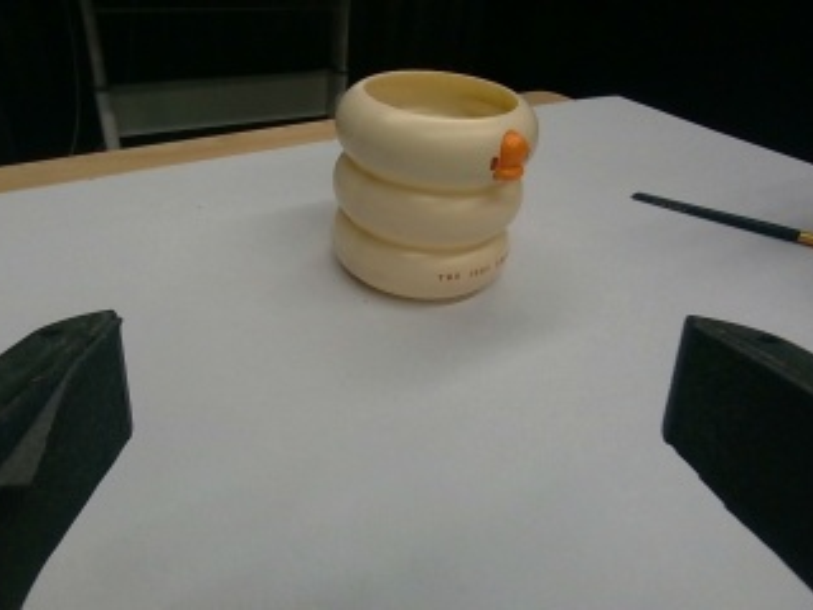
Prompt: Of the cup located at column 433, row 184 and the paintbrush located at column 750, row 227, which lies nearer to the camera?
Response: cup

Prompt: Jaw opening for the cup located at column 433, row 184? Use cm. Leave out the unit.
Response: 9.6

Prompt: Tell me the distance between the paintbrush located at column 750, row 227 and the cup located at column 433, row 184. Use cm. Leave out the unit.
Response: 28.8

